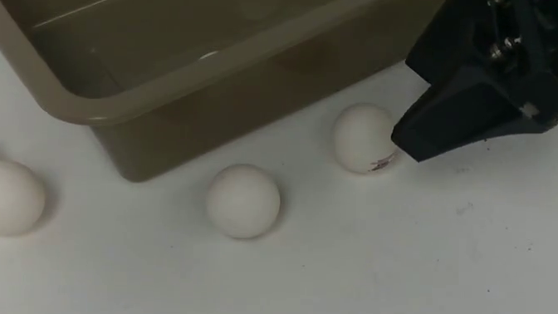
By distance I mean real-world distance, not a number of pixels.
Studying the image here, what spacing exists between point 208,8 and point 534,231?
27.2 cm

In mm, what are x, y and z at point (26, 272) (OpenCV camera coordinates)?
(-134, 62, 395)

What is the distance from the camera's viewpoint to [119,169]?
421mm

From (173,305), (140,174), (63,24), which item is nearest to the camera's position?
(173,305)

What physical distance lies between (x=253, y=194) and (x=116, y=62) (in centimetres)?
17.2

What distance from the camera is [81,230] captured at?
0.41 metres

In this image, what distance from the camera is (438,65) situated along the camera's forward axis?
399 millimetres

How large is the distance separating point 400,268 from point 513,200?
0.276ft

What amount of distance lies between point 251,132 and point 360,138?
7.8cm

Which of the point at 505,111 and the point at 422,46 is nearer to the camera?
the point at 505,111

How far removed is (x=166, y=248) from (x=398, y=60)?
0.671 ft

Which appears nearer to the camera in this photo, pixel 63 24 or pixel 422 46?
pixel 422 46

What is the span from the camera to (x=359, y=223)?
0.42 m

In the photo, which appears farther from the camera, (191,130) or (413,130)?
(191,130)

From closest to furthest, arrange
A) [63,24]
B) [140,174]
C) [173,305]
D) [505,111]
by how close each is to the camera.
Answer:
[505,111], [173,305], [140,174], [63,24]

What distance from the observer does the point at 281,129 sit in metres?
0.47

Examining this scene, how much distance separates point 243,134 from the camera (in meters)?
0.46

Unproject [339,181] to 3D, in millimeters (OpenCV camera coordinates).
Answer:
(35, 14, 440)

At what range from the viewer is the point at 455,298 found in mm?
386

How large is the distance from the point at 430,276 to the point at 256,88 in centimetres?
13.8

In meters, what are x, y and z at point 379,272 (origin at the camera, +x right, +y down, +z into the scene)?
(0.054, 0.061, 0.397)

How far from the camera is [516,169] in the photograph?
0.45m

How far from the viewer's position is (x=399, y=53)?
0.49 m
